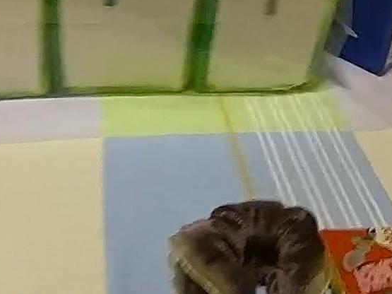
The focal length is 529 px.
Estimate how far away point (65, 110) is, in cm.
28.8
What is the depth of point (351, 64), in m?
0.377
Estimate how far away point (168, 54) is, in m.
0.295
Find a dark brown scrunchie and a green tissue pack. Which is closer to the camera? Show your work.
Dark brown scrunchie: at (249, 277), depth ≈ 17.8 cm
Green tissue pack: at (121, 16), depth ≈ 27.3 cm
Comparison: 17.8 < 27.3
Closer to the camera: dark brown scrunchie
